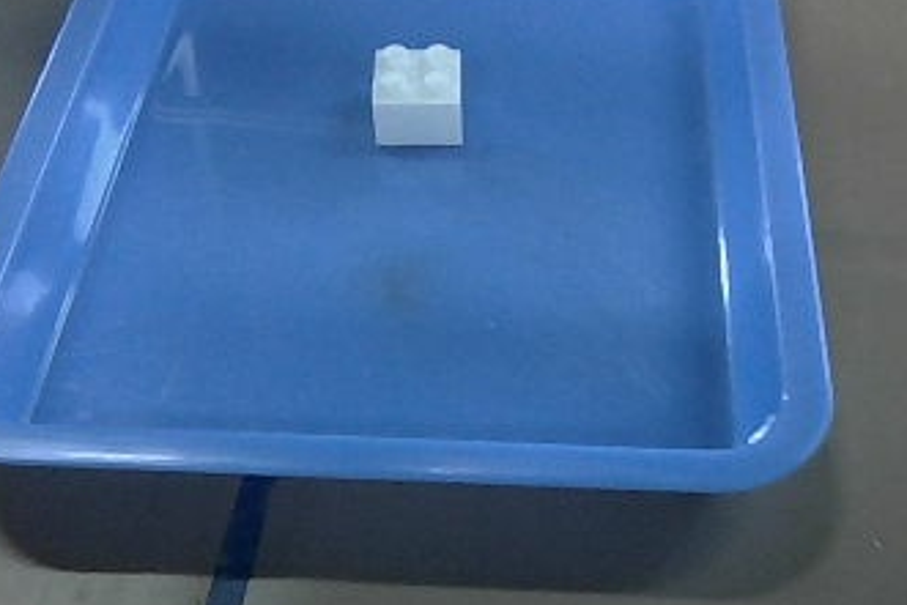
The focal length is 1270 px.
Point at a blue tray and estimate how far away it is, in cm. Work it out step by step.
Position in the image: (568, 299)
Edges: (13, 149), (801, 180)
Size in pixels = √((801 − 13)² + (180 − 149)²) = 789 px
Real size ≈ 26.5 cm
Depth = focal length × real size ÷ size in pixels = 1270 × 26.5 ÷ 789 = 42.7 cm
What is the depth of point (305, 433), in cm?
39.3
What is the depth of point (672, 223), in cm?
45.3
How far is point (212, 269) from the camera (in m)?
0.436
